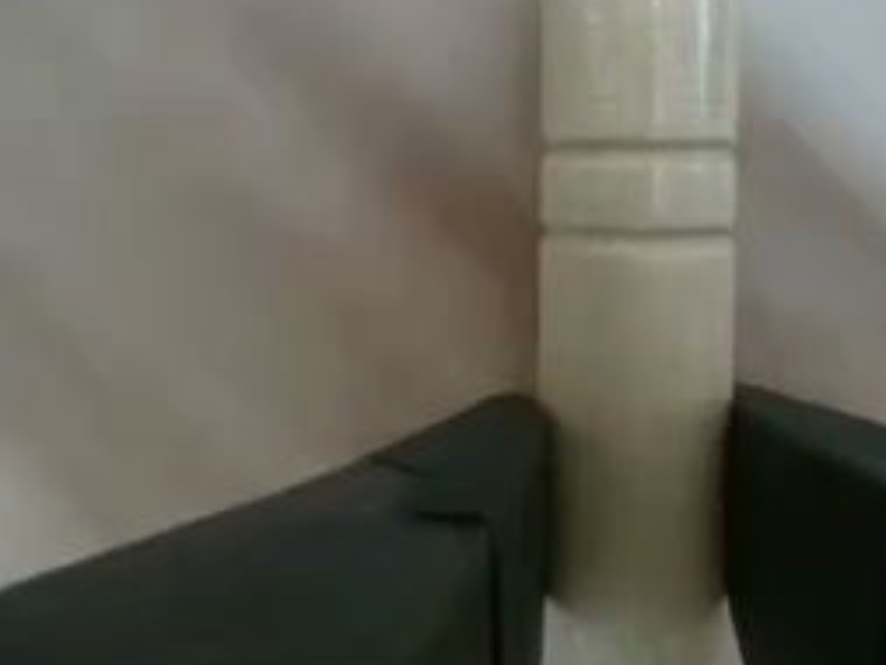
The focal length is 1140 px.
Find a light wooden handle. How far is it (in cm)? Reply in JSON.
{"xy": [639, 5], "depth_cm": 9.9}
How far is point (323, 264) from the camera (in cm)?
11.2
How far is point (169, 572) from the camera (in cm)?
5.7
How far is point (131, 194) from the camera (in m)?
0.11
